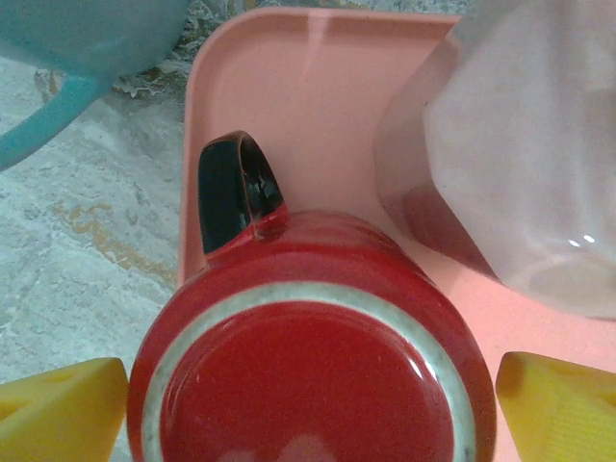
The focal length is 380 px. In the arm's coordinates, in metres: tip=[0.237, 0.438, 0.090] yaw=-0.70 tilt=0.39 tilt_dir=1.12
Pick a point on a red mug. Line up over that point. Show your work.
Red mug: pixel (311, 346)
Spot straight below the gripper: (313, 373)
Offset right in the picture ≈ 0.001 m
Offset up in the picture ≈ 0.014 m
Picture right, in the arm's axes = (cos(yaw), sin(yaw)) = (cos(-0.70), sin(-0.70)) = (0.765, -0.644)
Picture up, in the arm's axes = (-sin(yaw), cos(yaw)) = (0.644, 0.765)
Move = offset right × picture right + offset up × picture up = 0.001 × (0.765, -0.644) + 0.014 × (0.644, 0.765) = (0.010, 0.010) m
Target = tip + move = (0.237, 0.438) + (0.010, 0.010) = (0.247, 0.448) m
Distance to move = √(0.010² + 0.010²) = 0.014 m
Lined up before the move (within 0.02 m)? 0.014 < 0.02, so yes
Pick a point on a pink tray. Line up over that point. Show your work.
Pink tray: pixel (304, 79)
Spot straight below the gripper: (313, 373)
Offset right in the picture ≈ -0.008 m
Offset up in the picture ≈ 0.094 m
Picture right, in the arm's axes = (cos(yaw), sin(yaw)) = (cos(-0.70), sin(-0.70)) = (0.765, -0.644)
Picture up, in the arm's axes = (-sin(yaw), cos(yaw)) = (0.644, 0.765)
Move = offset right × picture right + offset up × picture up = -0.008 × (0.765, -0.644) + 0.094 × (0.644, 0.765) = (0.054, 0.077) m
Target = tip + move = (0.237, 0.438) + (0.054, 0.077) = (0.291, 0.515) m
Distance to move = √(0.054² + 0.077²) = 0.094 m
Lined up before the move (within 0.02 m)? 0.094 ≥ 0.02, so no
